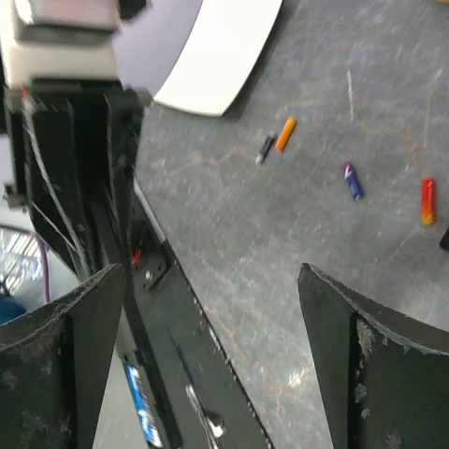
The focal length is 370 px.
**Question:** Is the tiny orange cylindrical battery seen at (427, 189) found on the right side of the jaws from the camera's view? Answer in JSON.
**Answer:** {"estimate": true}

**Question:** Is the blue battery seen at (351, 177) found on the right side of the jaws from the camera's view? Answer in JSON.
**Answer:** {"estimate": true}

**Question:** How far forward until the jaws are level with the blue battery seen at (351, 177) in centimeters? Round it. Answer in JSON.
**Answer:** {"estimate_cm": 20}

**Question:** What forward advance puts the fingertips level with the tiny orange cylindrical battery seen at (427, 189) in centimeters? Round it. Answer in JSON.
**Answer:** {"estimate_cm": 15}

